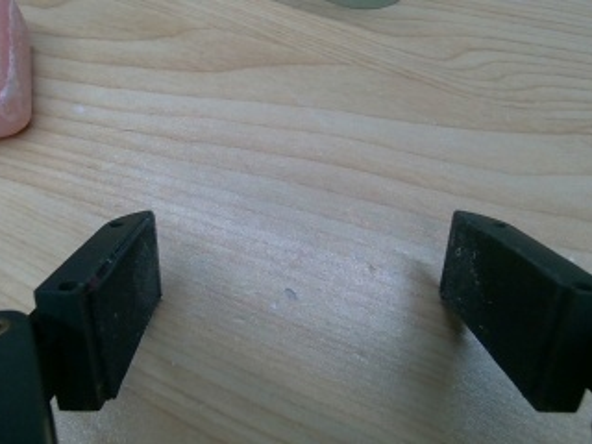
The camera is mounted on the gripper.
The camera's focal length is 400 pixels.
- i need the depth for pixel 513,317
- 74 millimeters
- i need the depth for pixel 426,49
- 151 millimeters
- i need the depth for pixel 15,182
- 114 millimeters
- i need the depth for pixel 443,393
- 96 millimeters
